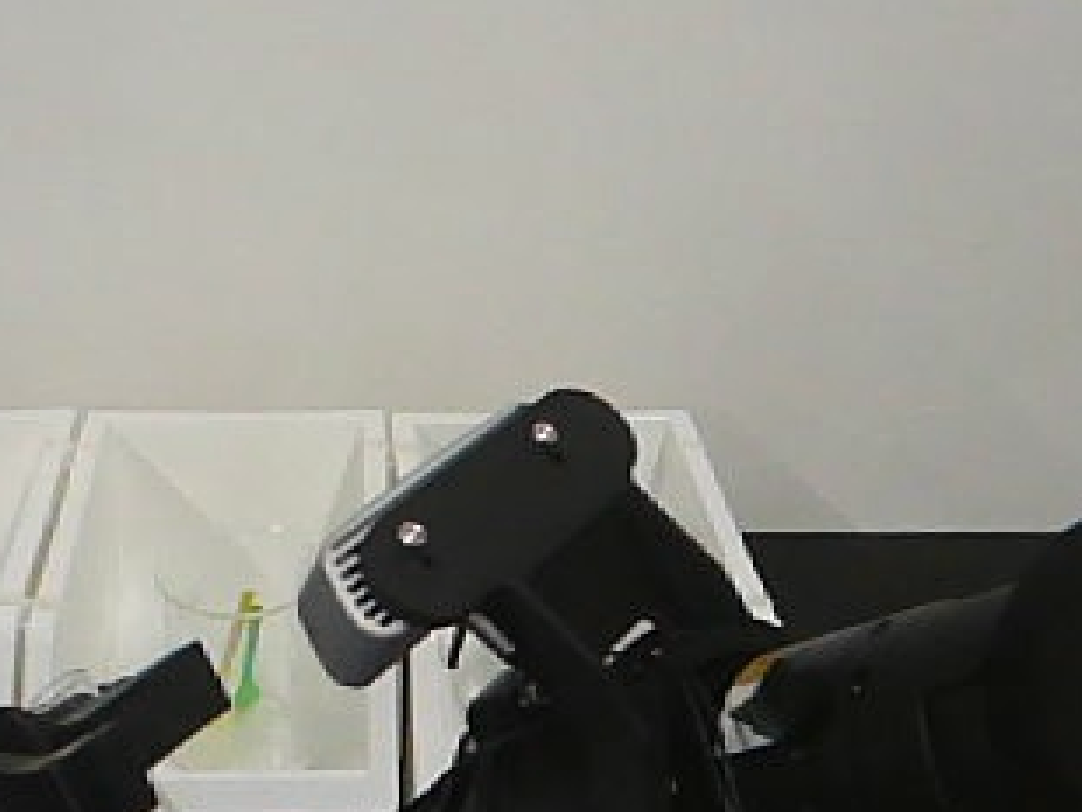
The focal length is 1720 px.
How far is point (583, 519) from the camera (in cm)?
34.1
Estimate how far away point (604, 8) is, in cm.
86.3
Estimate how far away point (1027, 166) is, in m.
0.906
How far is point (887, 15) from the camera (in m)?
0.870
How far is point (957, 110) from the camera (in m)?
0.895
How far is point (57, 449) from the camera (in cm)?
86.4
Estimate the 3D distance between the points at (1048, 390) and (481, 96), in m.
0.367
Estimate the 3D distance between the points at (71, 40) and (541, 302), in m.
0.282
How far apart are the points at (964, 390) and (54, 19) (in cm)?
53.2
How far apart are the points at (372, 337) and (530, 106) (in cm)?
15.4
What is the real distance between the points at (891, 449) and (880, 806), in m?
0.717
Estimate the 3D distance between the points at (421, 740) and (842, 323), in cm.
36.8
